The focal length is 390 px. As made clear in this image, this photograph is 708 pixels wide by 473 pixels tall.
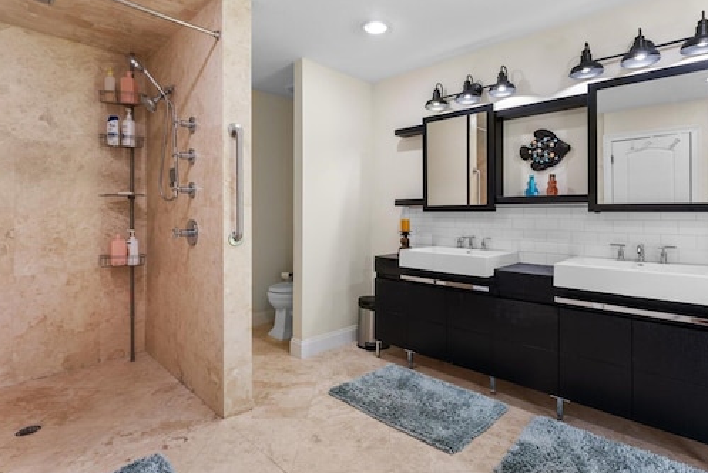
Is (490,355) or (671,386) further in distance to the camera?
(490,355)

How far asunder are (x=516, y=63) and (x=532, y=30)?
0.23 m

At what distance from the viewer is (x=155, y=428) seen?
229 centimetres

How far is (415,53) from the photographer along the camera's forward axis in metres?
2.99

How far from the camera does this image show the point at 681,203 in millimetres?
1943

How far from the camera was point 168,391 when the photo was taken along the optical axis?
2726 mm

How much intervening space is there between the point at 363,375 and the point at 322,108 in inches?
84.9

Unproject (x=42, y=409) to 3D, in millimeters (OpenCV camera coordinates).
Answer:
(-1825, 1009, 2544)

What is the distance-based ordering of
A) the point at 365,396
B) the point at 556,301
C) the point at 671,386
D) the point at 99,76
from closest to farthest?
the point at 671,386, the point at 556,301, the point at 365,396, the point at 99,76

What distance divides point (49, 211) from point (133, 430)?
5.51 feet

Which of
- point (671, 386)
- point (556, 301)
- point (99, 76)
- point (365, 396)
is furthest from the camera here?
point (99, 76)

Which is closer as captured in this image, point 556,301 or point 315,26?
point 556,301

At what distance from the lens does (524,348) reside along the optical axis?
7.53 ft

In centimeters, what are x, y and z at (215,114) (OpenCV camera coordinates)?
(-79, -71, 228)

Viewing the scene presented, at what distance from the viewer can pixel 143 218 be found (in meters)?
3.31

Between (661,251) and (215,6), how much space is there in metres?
2.91

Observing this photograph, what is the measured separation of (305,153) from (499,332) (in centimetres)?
199

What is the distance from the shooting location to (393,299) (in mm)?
3039

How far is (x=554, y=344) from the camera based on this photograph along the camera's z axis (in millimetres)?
2164

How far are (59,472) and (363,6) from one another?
2.86 meters

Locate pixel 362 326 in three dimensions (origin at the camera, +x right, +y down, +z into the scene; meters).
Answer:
(0.09, 0.78, 3.47)

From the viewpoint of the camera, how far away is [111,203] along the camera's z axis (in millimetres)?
3187

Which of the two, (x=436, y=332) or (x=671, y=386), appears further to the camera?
(x=436, y=332)
